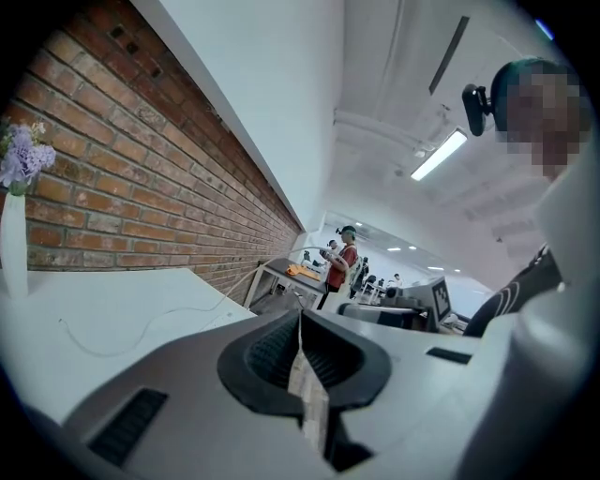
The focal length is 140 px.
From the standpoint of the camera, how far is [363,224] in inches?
127.50

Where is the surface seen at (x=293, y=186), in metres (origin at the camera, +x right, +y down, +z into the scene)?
(-0.056, -0.506, 1.268)

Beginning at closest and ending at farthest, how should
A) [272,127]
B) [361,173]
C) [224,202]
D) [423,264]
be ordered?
1. [272,127]
2. [224,202]
3. [361,173]
4. [423,264]

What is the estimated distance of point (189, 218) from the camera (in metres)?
0.553

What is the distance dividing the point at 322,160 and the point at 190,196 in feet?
6.327

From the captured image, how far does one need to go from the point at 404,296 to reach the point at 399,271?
552.4 cm

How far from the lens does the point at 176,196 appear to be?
448mm

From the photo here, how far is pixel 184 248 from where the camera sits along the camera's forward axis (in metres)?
0.574

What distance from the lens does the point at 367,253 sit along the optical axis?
466.0cm

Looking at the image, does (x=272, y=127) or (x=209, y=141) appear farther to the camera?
(x=272, y=127)

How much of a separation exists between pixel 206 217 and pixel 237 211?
0.249 metres

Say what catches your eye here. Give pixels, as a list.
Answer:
- teal headband (516, 74)

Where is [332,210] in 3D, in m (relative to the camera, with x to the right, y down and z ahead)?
(0.770, -0.711, 3.276)

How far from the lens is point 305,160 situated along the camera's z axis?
1.272 metres

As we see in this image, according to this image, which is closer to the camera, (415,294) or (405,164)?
(415,294)

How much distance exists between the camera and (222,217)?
0.765 meters

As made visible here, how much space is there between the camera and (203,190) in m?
0.568

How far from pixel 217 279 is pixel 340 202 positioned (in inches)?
118.35
